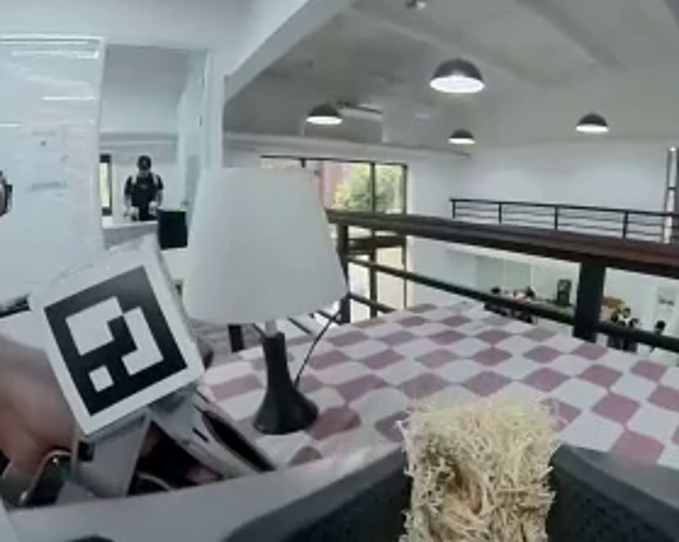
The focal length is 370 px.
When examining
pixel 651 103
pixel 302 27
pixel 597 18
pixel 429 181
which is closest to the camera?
pixel 302 27

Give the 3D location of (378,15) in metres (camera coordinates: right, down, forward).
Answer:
(0.268, -3.235, 4.234)

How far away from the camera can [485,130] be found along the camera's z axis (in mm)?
7139

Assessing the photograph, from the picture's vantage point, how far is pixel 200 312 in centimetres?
45.1

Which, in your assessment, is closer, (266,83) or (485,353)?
(485,353)

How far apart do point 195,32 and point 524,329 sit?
143.90 inches

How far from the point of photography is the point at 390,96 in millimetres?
6528

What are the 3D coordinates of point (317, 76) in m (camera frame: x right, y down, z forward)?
(-0.548, -3.352, 6.278)

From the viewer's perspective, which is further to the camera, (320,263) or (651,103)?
(651,103)

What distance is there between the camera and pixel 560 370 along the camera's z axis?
589mm

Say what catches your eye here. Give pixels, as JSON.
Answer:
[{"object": "straw-coloured fibre scrubber", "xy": [480, 516]}]

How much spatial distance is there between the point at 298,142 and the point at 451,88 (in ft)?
12.474

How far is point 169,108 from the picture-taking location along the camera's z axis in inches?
208.24

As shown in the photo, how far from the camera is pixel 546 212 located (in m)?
6.342

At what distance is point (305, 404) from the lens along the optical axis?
0.568 meters

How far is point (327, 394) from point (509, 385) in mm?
314

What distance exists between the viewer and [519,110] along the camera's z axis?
6.342 metres

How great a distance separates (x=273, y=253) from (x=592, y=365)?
0.603 meters
